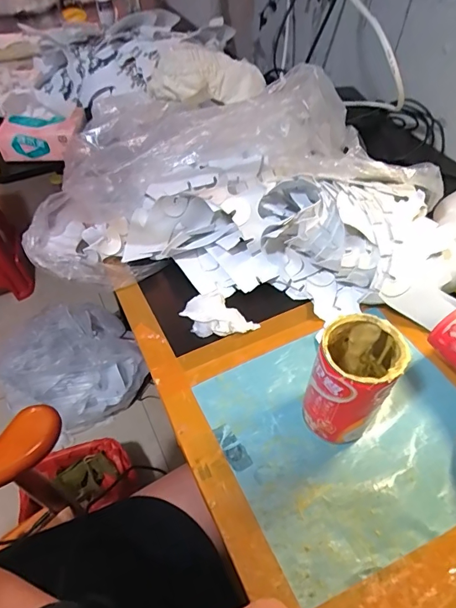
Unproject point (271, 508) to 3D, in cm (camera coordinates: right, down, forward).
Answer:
(3.8, 17.9, 35.9)

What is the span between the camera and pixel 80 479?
39.13 inches

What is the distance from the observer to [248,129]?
17.43 inches

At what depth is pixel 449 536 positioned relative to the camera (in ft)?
1.13

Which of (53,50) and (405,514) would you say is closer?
(405,514)

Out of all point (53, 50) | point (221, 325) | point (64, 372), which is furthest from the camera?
point (64, 372)

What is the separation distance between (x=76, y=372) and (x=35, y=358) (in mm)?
115

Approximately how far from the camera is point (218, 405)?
0.42m

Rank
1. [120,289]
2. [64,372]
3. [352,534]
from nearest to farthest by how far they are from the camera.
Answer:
[352,534] → [120,289] → [64,372]

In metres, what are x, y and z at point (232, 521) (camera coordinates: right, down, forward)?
(0.004, 0.190, 0.356)

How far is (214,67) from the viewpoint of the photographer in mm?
567

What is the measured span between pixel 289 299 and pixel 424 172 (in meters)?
0.21

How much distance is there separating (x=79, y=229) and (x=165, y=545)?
0.43 m

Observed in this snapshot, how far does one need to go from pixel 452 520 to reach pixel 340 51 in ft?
2.54

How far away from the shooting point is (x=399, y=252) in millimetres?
453

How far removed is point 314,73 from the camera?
45.7cm

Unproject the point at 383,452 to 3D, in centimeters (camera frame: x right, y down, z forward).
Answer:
(14.8, 14.1, 39.4)

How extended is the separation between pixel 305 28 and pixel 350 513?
0.84 metres

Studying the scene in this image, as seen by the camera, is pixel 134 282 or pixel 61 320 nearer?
pixel 134 282

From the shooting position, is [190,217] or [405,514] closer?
[405,514]

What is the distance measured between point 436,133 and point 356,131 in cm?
12.6

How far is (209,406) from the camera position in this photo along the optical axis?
425 mm

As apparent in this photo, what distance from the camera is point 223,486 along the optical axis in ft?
1.22
